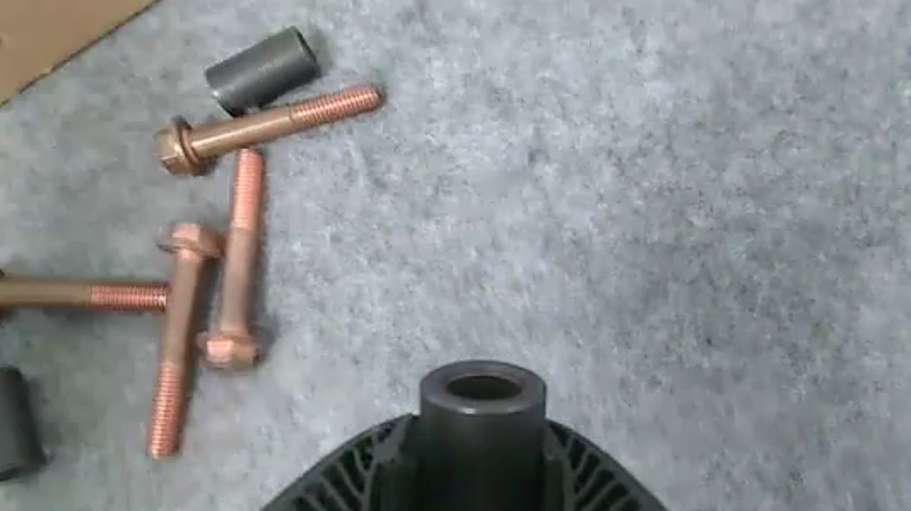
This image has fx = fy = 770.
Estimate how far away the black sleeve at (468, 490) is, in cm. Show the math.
Real size ≈ 1.9 cm
Endpoints: (417, 490), (542, 492)
Size in pixels = √((542 − 417)² + (492 − 490)²) = 125 px
Depth = focal length × real size / size in pixels = 770 × 1.9 / 125 = 11.7 cm
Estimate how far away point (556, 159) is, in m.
0.26
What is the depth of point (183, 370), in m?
0.25
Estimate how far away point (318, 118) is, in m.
0.26
